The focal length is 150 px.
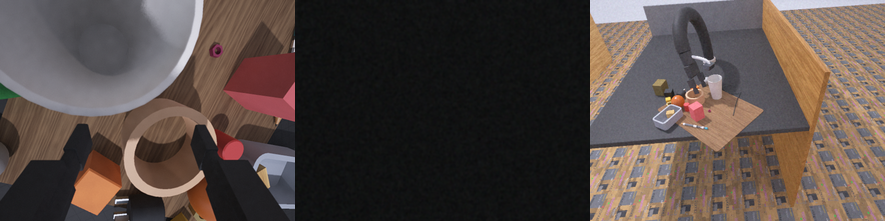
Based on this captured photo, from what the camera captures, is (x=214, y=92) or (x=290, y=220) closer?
(x=214, y=92)

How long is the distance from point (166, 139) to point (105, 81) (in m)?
0.116

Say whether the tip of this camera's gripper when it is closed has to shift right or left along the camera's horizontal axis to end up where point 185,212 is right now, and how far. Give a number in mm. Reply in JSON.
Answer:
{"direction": "right", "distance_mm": 62}

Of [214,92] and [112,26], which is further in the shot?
[214,92]

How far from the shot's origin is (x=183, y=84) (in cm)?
18.3

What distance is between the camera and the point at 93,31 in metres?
0.145

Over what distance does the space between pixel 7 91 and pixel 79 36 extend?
0.073 metres

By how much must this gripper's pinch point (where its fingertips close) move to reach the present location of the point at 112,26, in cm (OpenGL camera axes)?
(-2.9, 10.2, -2.0)

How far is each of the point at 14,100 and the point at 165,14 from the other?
0.523ft

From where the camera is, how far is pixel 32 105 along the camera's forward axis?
15.1cm

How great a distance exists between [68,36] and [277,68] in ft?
0.624

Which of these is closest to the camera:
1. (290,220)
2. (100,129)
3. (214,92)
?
(100,129)

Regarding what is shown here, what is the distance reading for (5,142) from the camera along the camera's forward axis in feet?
0.502

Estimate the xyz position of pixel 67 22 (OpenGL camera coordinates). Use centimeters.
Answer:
(-5.8, 6.4, -11.0)

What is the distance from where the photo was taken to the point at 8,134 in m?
0.152

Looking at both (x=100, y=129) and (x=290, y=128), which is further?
(x=290, y=128)

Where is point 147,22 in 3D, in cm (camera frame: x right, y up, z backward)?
(0.0, 5.6, -9.6)

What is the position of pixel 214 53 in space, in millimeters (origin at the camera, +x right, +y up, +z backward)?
(78, 66, -176)

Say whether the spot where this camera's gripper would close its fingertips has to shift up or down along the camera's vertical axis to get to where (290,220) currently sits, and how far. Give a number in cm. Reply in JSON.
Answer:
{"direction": "down", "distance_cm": 20.0}

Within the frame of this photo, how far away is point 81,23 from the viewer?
0.129 metres

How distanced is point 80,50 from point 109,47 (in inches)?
1.05

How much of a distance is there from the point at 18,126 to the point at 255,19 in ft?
0.956

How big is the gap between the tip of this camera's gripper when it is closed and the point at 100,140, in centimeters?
6.9

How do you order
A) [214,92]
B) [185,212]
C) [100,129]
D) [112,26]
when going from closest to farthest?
[112,26] → [100,129] → [214,92] → [185,212]

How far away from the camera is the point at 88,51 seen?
148 millimetres

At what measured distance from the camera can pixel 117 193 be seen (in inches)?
7.72

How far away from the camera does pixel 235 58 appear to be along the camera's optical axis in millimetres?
191
